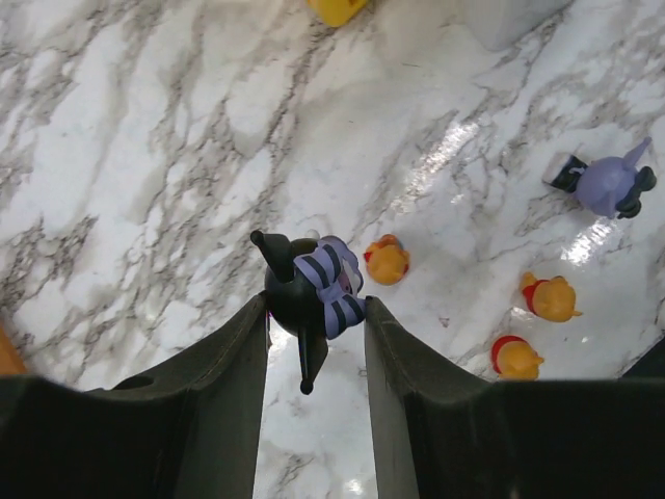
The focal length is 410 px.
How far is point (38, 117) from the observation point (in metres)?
0.364

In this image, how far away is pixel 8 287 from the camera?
1.199 ft

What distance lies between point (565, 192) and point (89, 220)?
381 mm

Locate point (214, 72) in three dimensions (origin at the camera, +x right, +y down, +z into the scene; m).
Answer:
(-0.099, -0.150, 0.333)

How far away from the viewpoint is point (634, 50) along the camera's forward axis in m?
0.276

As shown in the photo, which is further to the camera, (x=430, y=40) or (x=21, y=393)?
(x=430, y=40)

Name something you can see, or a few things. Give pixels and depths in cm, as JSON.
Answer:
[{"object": "purple toy", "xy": [611, 186], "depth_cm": 24.4}, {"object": "worktop", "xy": [124, 156], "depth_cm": 34.7}, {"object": "dark toy", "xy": [310, 297], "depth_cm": 14.2}]

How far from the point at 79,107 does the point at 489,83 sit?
34.4 centimetres

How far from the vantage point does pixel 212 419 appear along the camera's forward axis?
0.075 meters

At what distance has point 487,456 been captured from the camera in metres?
0.036

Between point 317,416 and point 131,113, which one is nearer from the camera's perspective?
point 317,416

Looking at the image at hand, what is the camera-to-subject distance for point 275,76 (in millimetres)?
323

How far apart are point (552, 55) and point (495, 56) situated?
3.9 centimetres

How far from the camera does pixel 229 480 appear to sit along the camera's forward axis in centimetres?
8.7

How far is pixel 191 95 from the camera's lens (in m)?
0.336

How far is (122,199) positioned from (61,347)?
0.142 metres

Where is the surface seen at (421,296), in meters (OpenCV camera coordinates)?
(0.063, 0.031, 0.299)
